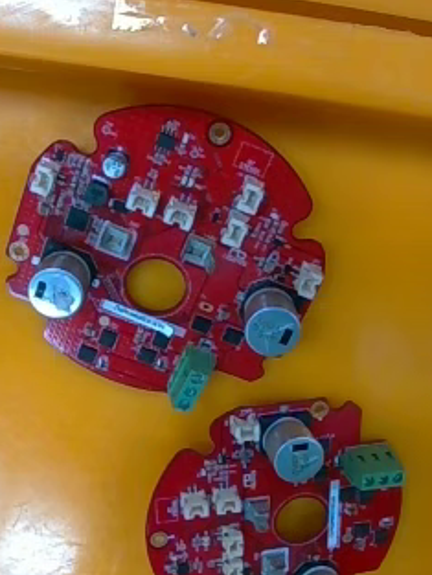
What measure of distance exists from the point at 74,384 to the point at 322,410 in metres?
0.08

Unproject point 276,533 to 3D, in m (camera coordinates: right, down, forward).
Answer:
(0.021, 0.085, 0.244)

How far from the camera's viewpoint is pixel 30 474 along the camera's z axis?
0.801ft

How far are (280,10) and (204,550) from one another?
0.17 m

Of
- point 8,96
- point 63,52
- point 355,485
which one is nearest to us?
point 63,52

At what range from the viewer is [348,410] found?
0.791ft

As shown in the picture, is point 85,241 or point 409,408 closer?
point 85,241

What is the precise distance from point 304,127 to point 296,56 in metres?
0.05

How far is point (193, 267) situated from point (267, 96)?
61 mm

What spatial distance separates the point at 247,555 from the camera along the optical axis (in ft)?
0.80

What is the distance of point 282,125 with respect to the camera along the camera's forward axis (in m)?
0.21

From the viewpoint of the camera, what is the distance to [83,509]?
25.0 centimetres

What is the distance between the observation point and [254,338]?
0.700 ft

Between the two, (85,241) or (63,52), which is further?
(85,241)

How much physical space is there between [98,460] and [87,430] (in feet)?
0.04

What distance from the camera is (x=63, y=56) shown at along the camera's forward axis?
16.3 centimetres

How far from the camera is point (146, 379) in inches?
9.22

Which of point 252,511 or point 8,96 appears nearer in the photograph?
point 8,96

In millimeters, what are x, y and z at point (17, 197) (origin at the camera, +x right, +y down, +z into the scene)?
(-60, -27, 216)

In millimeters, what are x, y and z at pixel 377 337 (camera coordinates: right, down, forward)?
(53, 17, 238)

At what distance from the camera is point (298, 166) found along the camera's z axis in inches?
8.65

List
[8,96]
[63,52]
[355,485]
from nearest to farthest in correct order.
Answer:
[63,52], [8,96], [355,485]

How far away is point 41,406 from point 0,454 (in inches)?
0.93
